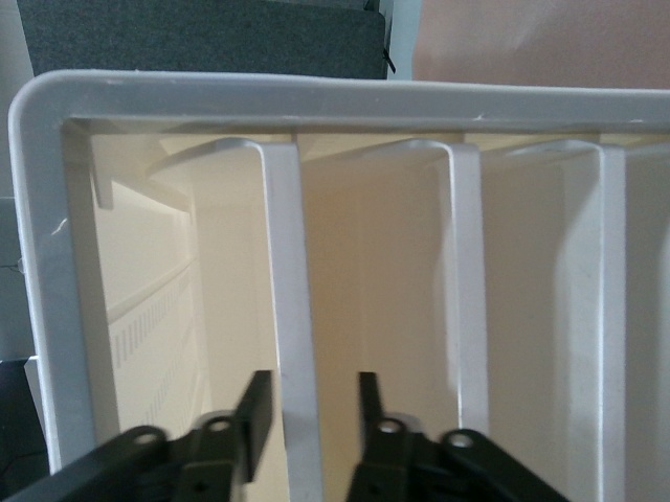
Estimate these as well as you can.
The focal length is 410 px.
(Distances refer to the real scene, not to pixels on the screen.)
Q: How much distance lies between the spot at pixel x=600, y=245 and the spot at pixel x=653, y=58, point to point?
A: Roughly 14.5 centimeters.
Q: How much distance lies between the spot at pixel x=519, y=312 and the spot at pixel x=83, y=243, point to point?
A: Roughly 18.5 centimeters.
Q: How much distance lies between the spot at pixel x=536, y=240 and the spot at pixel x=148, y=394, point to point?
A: Roughly 19.9 centimeters.
